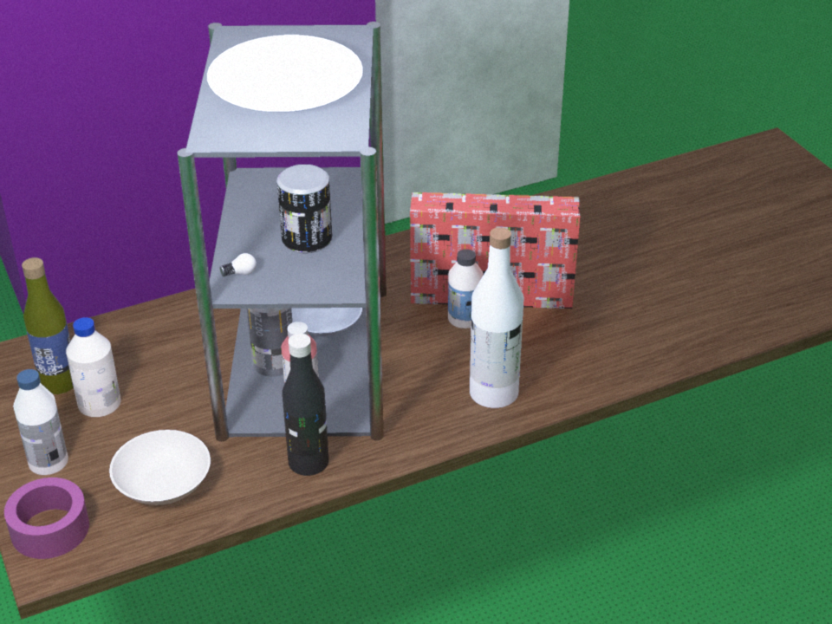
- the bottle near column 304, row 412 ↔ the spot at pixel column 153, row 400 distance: 32 centimeters
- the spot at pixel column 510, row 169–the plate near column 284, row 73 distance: 185 centimeters
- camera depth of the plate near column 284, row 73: 189 centimeters
